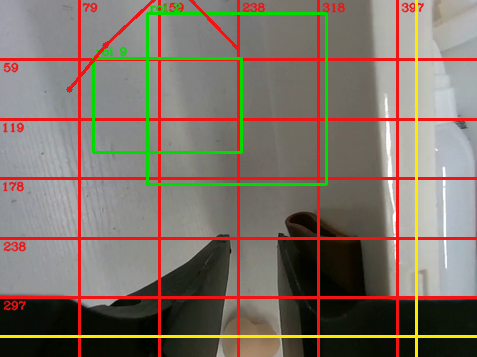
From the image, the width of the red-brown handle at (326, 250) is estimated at 1.3 centimetres.
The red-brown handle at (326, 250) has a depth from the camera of 9.5 centimetres.
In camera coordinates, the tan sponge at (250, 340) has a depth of 28.8 centimetres.
